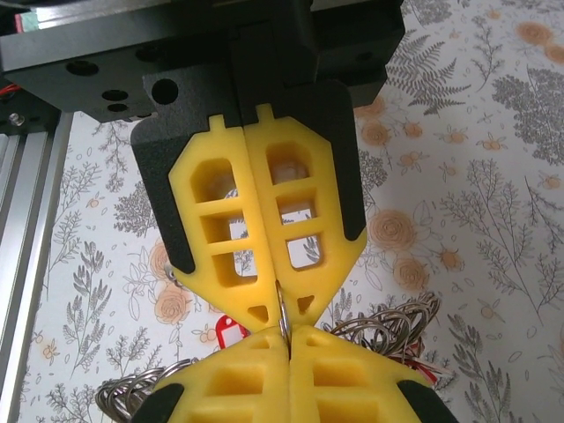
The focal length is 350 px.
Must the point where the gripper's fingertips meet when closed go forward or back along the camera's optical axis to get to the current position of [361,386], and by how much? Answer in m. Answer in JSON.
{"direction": "back", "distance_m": 0.024}

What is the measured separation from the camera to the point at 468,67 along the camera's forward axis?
39.1 cm

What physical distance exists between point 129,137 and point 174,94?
313mm

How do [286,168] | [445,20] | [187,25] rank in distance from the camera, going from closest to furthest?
[187,25], [286,168], [445,20]

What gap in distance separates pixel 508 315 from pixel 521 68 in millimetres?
287

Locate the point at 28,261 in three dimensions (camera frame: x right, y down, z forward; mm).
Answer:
(-229, 45, 305)

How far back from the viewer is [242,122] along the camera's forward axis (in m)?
0.083

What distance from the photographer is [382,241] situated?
30.2 cm

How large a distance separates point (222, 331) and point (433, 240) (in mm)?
195

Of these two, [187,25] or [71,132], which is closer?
[187,25]

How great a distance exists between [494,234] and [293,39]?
295 mm

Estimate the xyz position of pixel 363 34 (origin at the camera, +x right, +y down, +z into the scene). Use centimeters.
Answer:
(2.2, -5.0, 9.7)

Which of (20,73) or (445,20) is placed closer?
(20,73)

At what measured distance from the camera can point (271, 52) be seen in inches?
3.11

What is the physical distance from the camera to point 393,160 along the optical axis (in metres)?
0.338

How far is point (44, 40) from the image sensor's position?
75mm

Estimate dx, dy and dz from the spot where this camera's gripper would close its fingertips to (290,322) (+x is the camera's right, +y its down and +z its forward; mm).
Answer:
(0, -5, 1)

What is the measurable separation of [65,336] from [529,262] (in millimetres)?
389

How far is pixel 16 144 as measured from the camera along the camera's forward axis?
0.364 m

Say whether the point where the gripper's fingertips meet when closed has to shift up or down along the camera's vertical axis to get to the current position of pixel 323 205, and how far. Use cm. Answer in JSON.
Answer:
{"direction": "up", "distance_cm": 3.7}

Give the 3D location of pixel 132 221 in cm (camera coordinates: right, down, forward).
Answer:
(-14.1, 1.0, 31.8)

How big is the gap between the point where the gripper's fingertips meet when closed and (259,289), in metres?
0.016

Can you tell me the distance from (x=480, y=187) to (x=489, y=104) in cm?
10.8

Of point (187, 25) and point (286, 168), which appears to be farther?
point (286, 168)

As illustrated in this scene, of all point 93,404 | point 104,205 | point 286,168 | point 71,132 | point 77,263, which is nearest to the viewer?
point 286,168

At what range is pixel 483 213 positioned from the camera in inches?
12.22

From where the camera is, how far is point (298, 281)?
0.094 m
